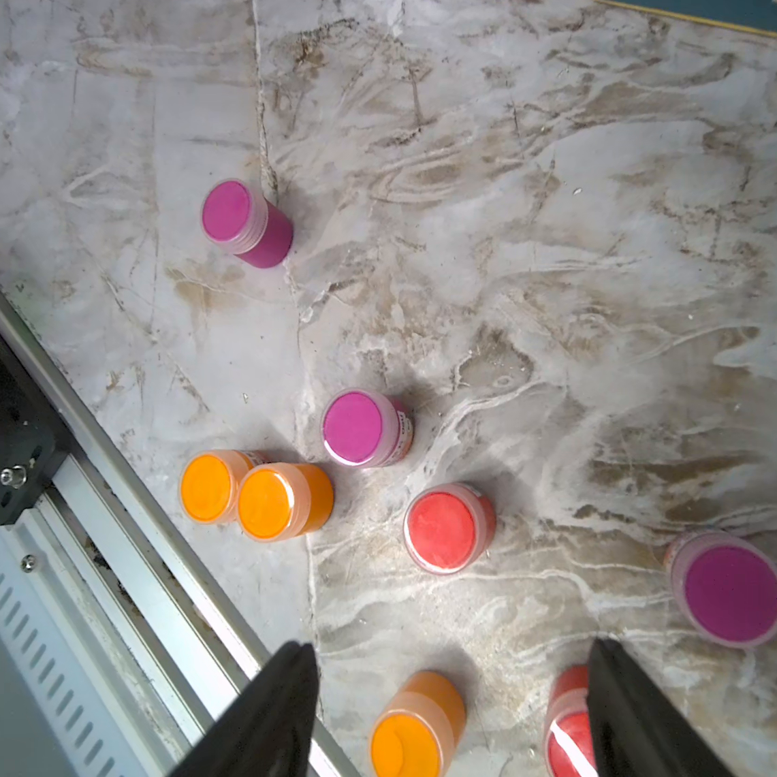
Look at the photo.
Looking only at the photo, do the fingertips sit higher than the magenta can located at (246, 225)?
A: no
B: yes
A

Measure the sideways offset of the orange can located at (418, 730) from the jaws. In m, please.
0.014 metres to the left

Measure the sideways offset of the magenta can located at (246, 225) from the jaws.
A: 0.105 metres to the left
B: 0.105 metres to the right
A

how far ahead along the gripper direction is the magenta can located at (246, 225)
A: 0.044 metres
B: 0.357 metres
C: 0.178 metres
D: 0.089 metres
C

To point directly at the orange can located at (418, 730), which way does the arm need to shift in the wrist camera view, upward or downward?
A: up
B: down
B

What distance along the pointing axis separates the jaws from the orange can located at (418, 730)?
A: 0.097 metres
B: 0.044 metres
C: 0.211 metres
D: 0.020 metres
B

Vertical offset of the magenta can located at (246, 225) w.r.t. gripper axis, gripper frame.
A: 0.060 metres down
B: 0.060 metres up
B

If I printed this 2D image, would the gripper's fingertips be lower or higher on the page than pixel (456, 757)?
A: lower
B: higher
B

